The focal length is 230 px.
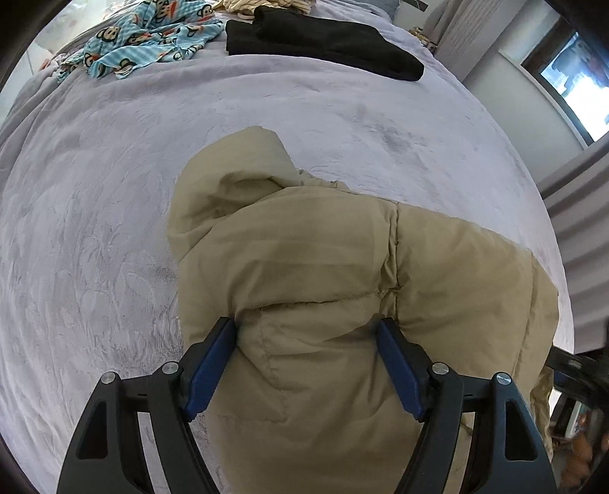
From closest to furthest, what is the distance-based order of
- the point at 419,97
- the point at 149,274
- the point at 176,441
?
the point at 176,441, the point at 149,274, the point at 419,97

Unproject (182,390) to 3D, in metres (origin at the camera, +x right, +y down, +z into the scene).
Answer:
(-0.045, 0.048, 0.067)

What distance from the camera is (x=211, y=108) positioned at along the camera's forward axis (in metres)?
0.25

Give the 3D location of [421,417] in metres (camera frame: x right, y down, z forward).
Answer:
(0.041, 0.055, 0.061)

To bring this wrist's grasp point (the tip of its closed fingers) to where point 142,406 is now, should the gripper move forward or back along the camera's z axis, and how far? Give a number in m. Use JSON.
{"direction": "back", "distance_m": 0.071}

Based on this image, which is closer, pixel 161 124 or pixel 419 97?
pixel 161 124

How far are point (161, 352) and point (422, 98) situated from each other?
2.132 ft

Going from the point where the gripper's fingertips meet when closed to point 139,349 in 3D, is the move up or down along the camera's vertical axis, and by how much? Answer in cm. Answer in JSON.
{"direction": "down", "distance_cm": 4.1}

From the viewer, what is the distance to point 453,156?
1.082ft

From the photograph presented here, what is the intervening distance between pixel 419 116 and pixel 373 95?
0.10m

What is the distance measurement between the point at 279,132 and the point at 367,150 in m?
0.11

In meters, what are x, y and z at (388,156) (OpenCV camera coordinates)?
(0.111, -0.139, 0.279)

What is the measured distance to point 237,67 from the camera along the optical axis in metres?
0.28

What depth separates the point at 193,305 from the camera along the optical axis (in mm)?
129

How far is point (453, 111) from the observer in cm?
43.0

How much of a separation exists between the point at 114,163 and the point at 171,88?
0.16 meters

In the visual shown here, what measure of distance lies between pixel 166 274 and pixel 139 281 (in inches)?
1.13

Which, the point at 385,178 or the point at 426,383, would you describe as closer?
the point at 426,383

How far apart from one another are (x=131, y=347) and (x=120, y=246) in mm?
95

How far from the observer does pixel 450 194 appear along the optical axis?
286 millimetres

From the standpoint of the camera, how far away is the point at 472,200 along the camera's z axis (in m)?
0.30

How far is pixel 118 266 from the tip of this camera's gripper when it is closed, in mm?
179

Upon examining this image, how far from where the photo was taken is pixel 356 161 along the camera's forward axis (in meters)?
0.26

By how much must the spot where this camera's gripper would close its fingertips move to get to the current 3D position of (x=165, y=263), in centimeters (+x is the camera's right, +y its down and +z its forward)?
(-12.3, -3.2, 5.0)

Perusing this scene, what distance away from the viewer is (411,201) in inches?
10.20

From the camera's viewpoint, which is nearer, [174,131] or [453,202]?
[174,131]

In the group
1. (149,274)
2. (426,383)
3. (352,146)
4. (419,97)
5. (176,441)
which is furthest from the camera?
(419,97)
